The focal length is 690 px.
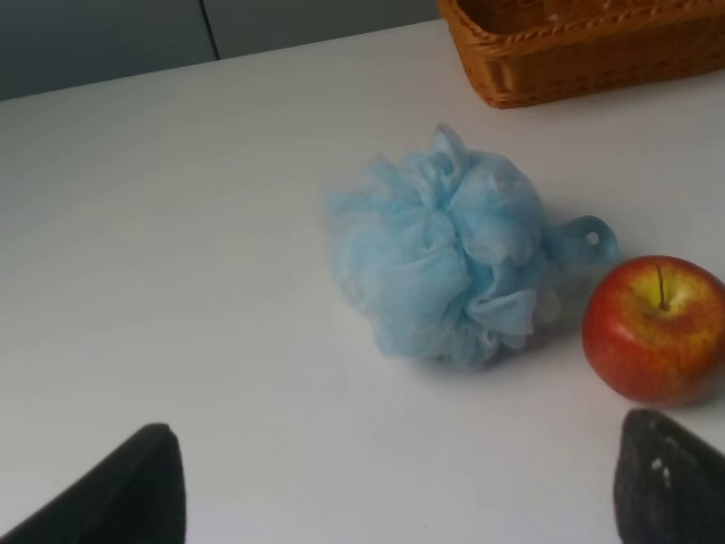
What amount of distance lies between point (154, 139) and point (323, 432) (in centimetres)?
34.3

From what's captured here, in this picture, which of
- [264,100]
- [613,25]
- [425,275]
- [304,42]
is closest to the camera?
[425,275]

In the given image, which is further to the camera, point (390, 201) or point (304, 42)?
point (304, 42)

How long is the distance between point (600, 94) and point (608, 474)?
0.352 meters

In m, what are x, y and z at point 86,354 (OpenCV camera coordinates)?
(-0.189, 0.059, 0.478)

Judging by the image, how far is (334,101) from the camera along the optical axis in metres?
0.631

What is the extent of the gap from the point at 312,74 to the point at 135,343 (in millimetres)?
317

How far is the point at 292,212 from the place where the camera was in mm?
546

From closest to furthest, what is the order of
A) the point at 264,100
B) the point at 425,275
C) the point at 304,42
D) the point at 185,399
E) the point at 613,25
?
the point at 425,275 < the point at 185,399 < the point at 613,25 < the point at 264,100 < the point at 304,42

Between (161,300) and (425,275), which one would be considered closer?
(425,275)

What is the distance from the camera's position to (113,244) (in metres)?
0.546

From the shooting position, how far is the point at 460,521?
380 mm

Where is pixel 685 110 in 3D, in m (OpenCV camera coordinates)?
(0.273, -0.133, 0.585)

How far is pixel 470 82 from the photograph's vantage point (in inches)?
24.85

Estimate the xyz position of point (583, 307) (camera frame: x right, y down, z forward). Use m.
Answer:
(0.149, 0.026, 0.462)

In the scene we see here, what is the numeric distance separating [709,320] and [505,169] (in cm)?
13.6

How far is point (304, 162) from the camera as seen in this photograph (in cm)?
58.3

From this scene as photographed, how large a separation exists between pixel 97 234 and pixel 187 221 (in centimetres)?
7.3

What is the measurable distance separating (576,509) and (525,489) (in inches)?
1.11

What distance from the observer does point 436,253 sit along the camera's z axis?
1.259 ft

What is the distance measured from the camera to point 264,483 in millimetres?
404

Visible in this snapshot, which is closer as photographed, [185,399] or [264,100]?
[185,399]

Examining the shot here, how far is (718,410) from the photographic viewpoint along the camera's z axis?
404 millimetres
